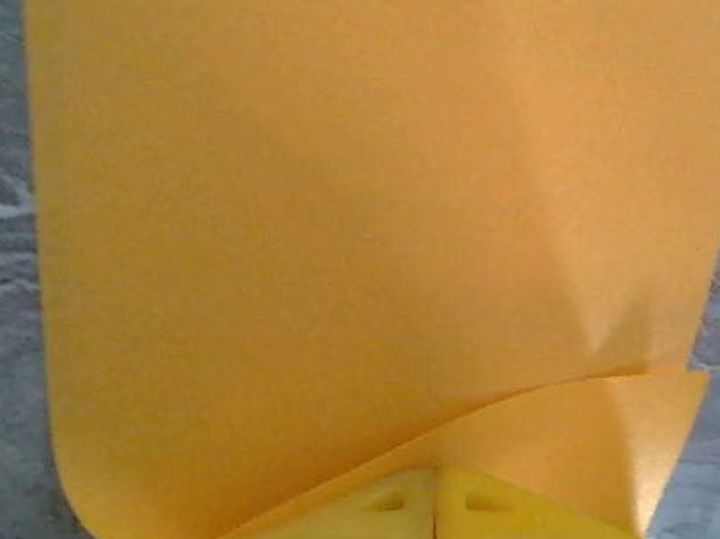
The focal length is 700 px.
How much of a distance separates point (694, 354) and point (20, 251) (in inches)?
4.36

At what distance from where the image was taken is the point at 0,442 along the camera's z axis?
0.067 m

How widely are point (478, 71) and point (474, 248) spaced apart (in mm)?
21

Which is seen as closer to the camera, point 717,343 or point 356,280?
point 356,280

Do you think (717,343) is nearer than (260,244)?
No

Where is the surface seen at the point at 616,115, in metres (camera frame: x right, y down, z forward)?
(0.035, -0.021, 0.090)

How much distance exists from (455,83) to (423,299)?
2.6 cm

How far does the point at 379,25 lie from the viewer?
0.070 metres

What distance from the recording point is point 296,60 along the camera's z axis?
0.067 metres

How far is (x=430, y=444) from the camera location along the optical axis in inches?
3.58

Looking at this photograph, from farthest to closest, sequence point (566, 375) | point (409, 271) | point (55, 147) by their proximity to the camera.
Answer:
point (566, 375)
point (409, 271)
point (55, 147)

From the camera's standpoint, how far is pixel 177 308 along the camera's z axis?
69 mm

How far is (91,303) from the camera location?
0.216ft

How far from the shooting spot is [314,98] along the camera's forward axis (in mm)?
69

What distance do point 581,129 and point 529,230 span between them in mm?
15

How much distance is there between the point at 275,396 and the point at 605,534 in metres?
0.037

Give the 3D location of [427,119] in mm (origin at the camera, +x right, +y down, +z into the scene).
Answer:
(7, -17, 76)

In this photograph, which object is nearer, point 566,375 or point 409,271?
point 409,271

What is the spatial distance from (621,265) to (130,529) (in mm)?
73

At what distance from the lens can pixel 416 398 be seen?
0.288ft

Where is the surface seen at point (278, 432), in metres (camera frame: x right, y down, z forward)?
(-0.009, 0.018, 0.079)

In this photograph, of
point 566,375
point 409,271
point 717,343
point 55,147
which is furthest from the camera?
point 717,343

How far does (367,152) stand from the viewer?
0.073 metres
